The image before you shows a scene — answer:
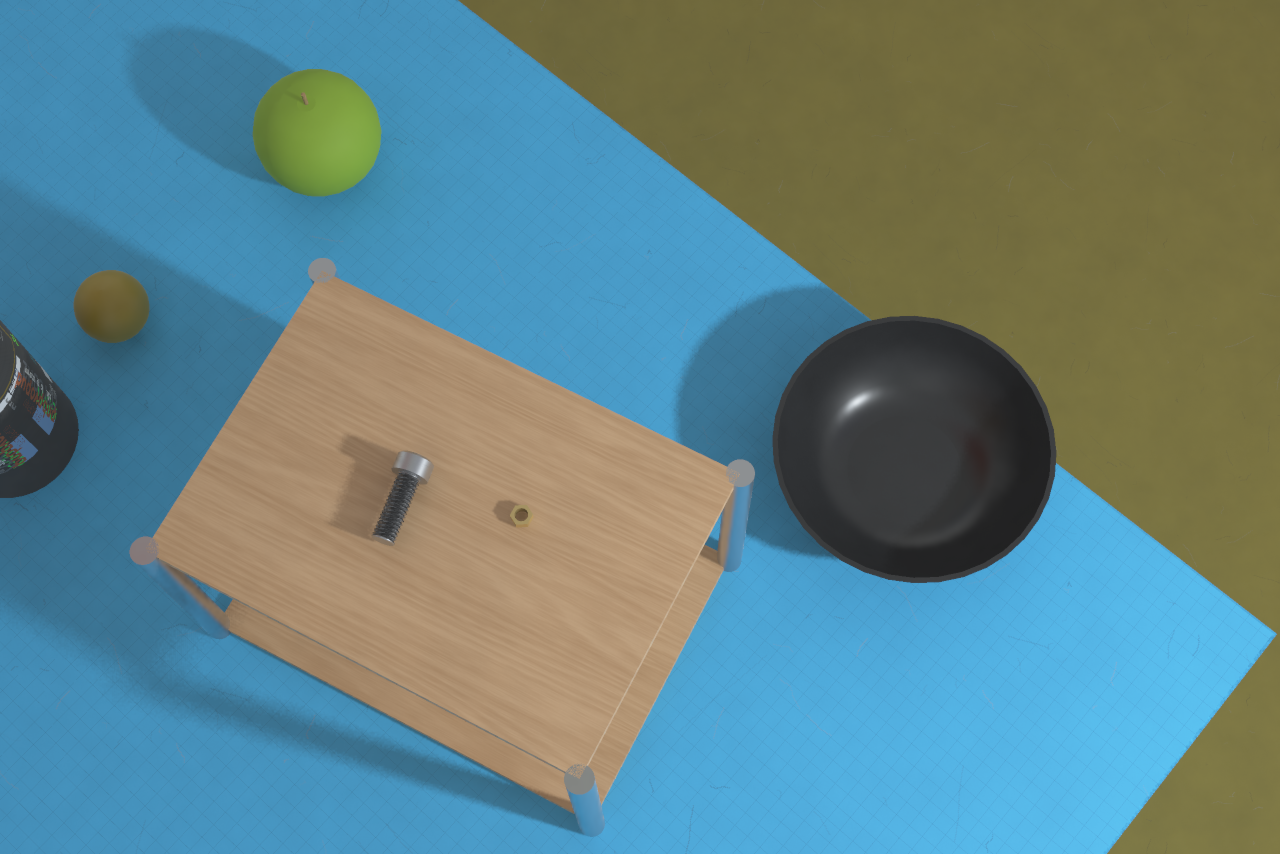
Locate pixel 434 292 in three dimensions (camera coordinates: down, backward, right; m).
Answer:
(-0.081, -1.068, -0.123)

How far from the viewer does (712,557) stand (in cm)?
100.3

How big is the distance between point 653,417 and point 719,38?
960mm

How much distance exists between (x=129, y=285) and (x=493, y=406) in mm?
282

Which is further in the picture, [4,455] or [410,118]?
[410,118]

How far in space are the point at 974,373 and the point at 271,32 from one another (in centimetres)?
49.2

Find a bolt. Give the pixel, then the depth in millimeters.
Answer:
(401, 494), 845 millimeters

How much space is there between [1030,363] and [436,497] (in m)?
1.039

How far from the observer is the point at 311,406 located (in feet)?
2.877

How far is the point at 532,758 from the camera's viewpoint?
966 mm

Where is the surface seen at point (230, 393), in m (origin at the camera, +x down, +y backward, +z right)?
(-0.020, -1.047, -0.241)

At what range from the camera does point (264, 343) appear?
1058mm

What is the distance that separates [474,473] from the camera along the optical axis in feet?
2.835

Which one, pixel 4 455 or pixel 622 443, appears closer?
pixel 622 443

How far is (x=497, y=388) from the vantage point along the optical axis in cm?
87.9

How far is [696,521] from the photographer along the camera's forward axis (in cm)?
85.5

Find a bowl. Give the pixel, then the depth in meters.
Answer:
[914,449], 1.026 meters

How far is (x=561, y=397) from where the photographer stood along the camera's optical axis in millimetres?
877

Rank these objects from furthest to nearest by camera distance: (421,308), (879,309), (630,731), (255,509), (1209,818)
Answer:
(879,309), (1209,818), (421,308), (630,731), (255,509)
